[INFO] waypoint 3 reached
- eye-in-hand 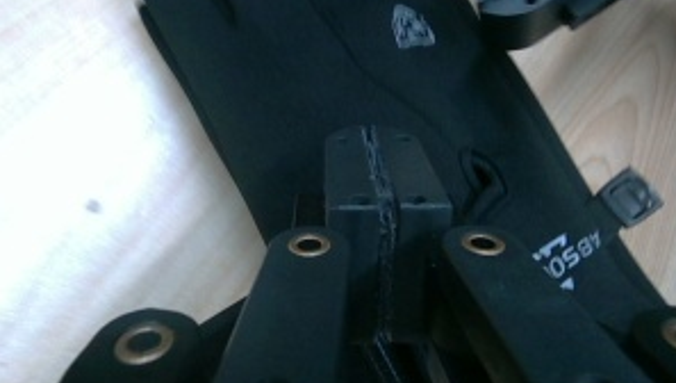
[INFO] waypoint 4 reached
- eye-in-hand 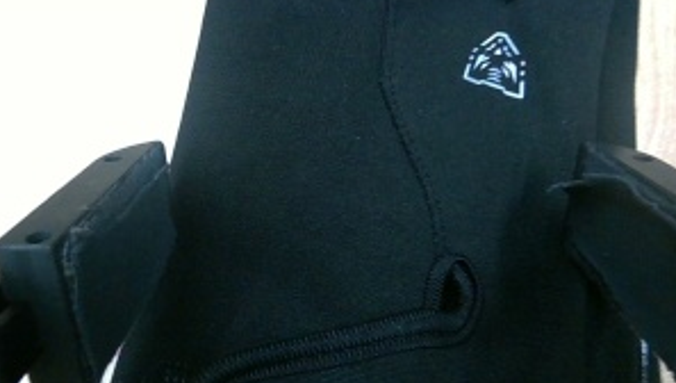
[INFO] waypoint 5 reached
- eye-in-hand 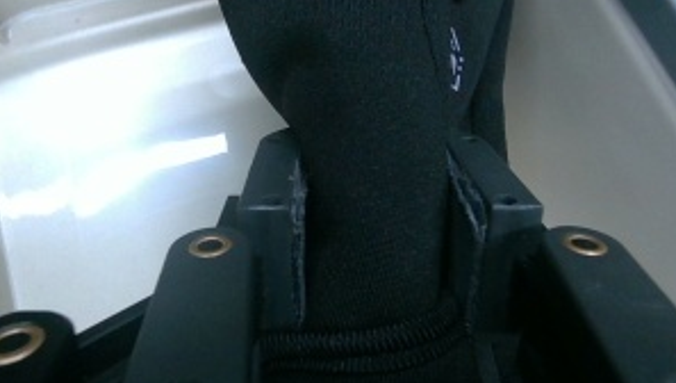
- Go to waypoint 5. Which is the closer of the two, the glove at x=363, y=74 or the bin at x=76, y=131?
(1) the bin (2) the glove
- (2)
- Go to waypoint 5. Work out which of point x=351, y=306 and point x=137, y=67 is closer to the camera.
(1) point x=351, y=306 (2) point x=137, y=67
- (1)
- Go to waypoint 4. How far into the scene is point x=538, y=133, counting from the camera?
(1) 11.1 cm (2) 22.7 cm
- (1)
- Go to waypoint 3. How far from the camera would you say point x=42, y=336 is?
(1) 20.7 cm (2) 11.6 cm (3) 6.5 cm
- (2)
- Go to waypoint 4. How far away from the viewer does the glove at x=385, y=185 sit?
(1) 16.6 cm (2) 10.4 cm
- (2)
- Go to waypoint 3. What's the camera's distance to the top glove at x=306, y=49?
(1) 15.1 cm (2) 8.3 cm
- (1)
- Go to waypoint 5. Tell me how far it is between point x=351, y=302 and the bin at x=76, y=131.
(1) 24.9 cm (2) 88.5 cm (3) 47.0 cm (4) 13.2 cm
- (4)
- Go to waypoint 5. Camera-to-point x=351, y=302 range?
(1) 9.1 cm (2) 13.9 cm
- (1)
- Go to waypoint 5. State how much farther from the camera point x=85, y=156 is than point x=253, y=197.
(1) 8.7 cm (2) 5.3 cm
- (1)
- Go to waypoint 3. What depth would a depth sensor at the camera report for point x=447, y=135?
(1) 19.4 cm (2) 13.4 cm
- (2)
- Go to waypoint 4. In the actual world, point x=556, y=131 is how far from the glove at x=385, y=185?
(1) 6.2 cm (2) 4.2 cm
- (2)
